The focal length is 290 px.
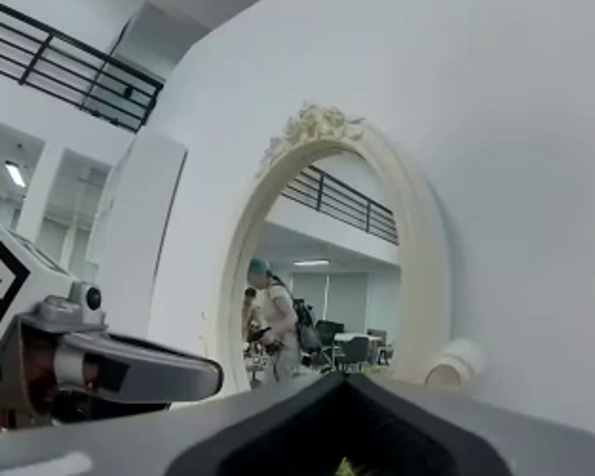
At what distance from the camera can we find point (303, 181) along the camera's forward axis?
1.980 ft

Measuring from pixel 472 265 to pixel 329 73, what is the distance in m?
0.563

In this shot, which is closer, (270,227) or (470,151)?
(470,151)

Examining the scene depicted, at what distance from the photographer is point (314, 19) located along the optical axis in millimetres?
796

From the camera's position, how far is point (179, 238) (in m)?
1.140

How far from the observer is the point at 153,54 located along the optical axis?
376.3cm

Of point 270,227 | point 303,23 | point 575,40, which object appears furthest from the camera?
point 303,23

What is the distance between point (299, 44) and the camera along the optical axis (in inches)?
32.09

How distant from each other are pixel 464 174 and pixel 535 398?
0.943 feet

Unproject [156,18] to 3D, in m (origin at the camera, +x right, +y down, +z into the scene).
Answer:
(-2.239, -3.265, 3.625)

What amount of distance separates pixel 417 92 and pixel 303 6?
0.805 m

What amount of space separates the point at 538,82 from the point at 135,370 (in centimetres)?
52.2

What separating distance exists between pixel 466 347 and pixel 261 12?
1686 mm

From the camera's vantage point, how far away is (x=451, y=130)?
365 mm

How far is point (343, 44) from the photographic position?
2.078ft

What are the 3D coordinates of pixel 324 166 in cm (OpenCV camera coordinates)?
(5.0, -14.1, 55.7)

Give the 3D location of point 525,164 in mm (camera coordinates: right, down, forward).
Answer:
(275, -91, 279)

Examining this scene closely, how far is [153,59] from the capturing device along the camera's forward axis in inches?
148.55

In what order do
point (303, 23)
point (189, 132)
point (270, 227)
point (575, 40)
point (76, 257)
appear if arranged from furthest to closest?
point (76, 257) → point (189, 132) → point (303, 23) → point (270, 227) → point (575, 40)

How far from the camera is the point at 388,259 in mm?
388

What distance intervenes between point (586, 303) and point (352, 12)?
0.827 metres

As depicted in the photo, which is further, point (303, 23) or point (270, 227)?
point (303, 23)

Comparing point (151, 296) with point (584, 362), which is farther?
point (151, 296)
